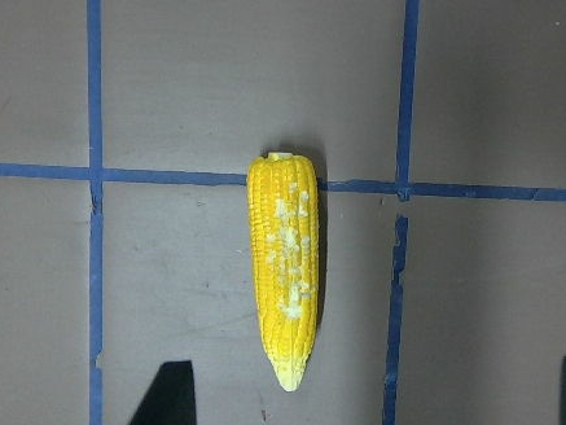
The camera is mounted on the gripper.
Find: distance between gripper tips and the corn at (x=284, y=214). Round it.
10 inches

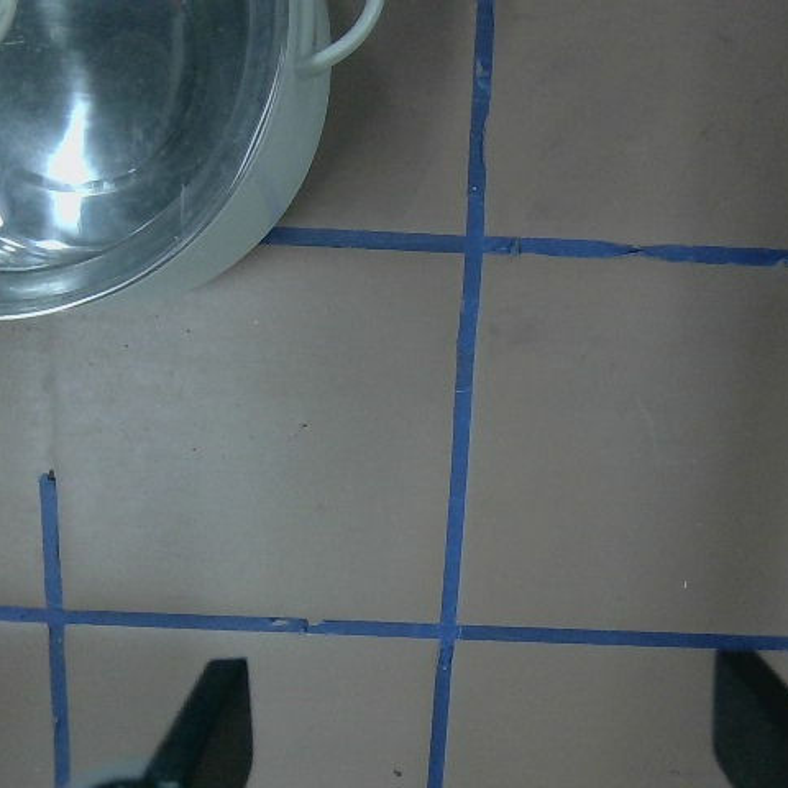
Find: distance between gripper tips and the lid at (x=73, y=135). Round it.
13 inches

